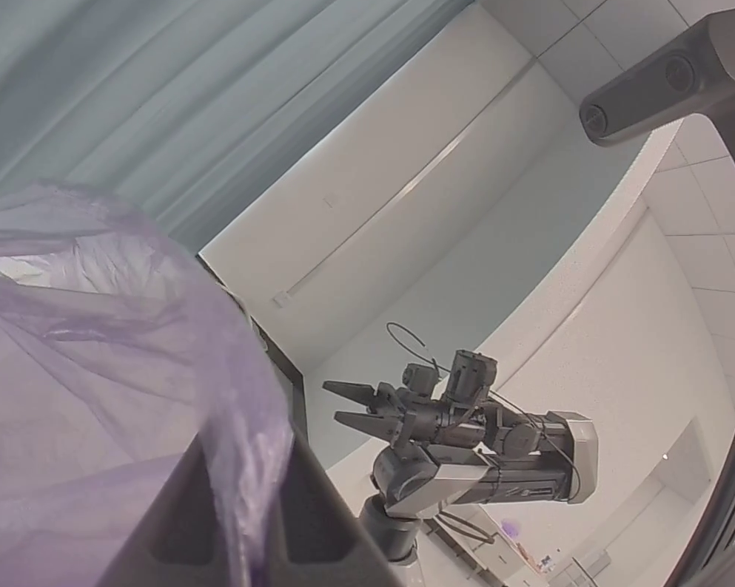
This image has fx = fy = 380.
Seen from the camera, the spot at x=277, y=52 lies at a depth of 0.87 metres.
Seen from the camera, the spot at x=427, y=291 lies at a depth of 2.25 metres.
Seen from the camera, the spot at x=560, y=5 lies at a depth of 1.82 metres.
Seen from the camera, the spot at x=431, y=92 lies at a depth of 2.28 metres.
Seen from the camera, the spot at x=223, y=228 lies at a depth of 2.20 metres.
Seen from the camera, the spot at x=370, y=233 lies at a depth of 2.39 metres.
